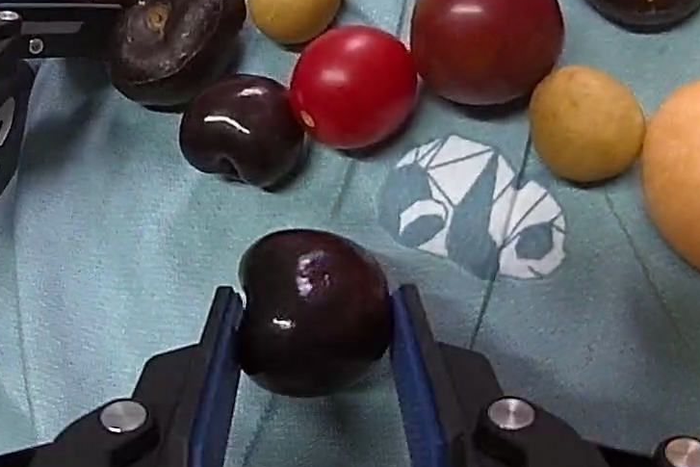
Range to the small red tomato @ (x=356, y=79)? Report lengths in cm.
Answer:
about 13.8 cm
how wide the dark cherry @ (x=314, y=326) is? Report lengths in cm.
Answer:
about 2.9 cm
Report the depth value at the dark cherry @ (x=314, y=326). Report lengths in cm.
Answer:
about 10.7 cm
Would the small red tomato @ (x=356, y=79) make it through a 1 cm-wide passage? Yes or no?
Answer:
no
